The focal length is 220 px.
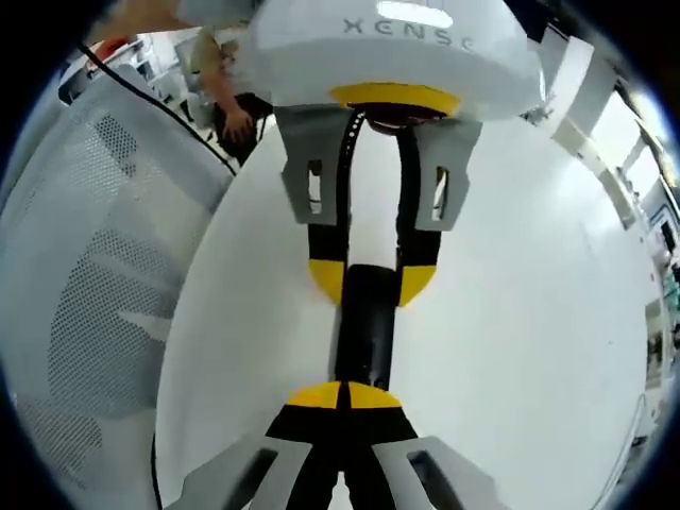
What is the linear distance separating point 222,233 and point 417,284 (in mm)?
178

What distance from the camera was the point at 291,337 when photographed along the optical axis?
16.1cm

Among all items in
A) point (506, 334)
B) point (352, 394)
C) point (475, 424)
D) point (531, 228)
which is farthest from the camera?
point (531, 228)

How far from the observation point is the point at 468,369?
0.503ft

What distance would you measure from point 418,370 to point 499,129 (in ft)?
1.71

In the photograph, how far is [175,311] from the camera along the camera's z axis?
161 millimetres

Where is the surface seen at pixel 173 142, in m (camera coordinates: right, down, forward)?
(-0.166, -0.130, 0.147)

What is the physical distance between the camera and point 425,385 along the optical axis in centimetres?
14.9

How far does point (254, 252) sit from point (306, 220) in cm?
9.5

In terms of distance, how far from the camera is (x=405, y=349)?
0.16 m

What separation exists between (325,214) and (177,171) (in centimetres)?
18.4

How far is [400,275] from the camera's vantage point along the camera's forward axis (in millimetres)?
139

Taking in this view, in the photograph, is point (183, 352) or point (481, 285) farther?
point (481, 285)

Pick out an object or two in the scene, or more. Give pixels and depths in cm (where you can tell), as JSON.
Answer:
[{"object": "person", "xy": [228, 96]}, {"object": "remote", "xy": [364, 329], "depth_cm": 15.2}, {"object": "chair", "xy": [85, 266]}]

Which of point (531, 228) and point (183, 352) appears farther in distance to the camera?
point (531, 228)

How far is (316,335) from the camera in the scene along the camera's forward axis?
0.16 metres

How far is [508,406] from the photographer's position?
0.449 ft

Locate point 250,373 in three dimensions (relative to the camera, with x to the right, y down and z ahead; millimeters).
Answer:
(-69, 75, 148)
